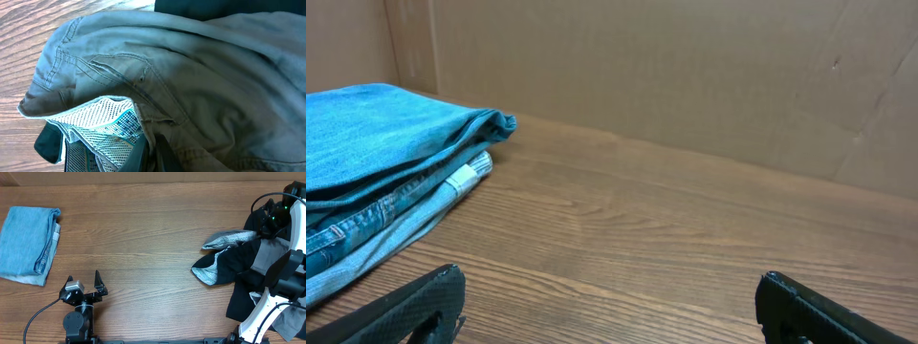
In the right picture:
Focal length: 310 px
[request] How far do the fingertips need to slide left or right to match up with the light-blue garment seen at (x=384, y=152) (centimetres)? Answer in JSON. Positive means right.
[reply] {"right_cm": -20.6}
[request] From the fingertips, how far forward (along the gripper axis) is the light-blue garment seen at (x=384, y=152) (centimetres)? Answer in JSON.
[reply] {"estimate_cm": 18.4}
